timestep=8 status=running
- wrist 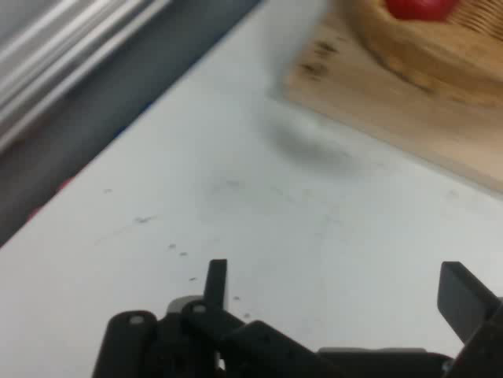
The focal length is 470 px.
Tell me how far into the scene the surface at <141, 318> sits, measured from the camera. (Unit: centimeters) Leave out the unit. 12.1
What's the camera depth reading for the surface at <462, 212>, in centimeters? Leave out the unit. 36.9
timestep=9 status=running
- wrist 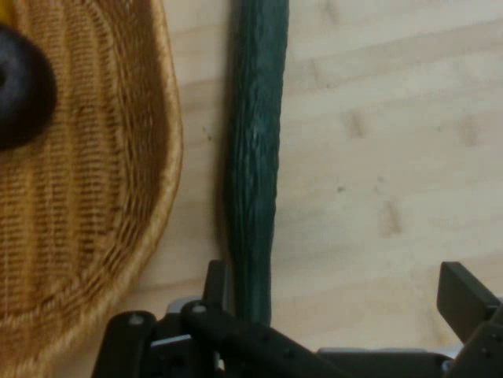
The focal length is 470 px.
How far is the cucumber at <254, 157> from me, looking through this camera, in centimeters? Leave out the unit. 29.6
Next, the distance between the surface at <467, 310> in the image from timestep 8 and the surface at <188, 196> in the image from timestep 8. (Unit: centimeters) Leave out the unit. 25.7
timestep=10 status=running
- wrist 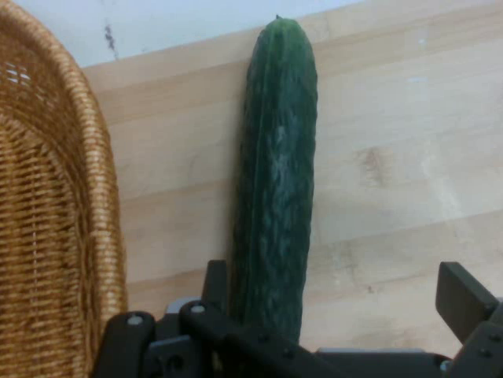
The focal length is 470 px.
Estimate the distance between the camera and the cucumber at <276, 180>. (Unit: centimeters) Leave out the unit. 22.7
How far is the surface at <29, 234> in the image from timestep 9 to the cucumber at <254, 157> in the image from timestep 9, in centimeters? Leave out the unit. 15.6
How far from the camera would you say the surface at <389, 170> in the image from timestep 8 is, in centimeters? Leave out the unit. 38.1
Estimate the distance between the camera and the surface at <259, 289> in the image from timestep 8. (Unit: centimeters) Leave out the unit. 34.7
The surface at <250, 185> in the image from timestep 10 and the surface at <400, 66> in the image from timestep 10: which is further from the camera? surface at <400, 66> in the image from timestep 10
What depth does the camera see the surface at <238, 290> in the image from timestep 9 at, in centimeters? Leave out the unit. 28.2
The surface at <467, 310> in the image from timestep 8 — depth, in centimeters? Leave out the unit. 14.5
